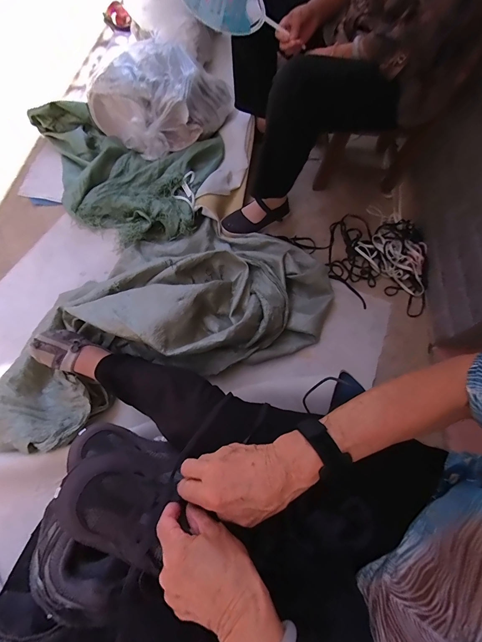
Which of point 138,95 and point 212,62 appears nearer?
point 138,95

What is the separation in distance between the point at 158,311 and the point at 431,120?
86.4 cm

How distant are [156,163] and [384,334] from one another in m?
0.892

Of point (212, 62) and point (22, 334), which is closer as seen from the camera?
point (22, 334)

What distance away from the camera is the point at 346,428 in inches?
11.97

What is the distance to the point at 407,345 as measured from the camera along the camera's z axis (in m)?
0.863

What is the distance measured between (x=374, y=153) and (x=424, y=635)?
1324 mm

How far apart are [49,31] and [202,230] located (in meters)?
1.600

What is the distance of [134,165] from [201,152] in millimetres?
236

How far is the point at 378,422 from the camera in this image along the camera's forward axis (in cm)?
30.2

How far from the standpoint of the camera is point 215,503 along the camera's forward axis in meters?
0.293

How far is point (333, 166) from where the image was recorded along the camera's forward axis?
999 millimetres

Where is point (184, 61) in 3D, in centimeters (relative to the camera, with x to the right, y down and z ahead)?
(-19.1, -88.2, 105.8)

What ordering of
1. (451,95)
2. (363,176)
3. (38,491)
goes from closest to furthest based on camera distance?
(38,491), (451,95), (363,176)

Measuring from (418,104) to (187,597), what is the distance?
106.2 centimetres

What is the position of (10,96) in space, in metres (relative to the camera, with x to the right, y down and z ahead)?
(-0.972, -0.945, 1.310)

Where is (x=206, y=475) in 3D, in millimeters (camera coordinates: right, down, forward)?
(-34, 155, 312)

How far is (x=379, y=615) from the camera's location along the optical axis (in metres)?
0.326

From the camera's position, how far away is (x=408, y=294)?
95.2cm

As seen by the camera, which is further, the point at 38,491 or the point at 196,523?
the point at 38,491

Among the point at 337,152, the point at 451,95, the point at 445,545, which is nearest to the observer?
the point at 445,545

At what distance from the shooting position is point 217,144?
107.9 cm

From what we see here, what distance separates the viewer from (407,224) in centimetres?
103.0
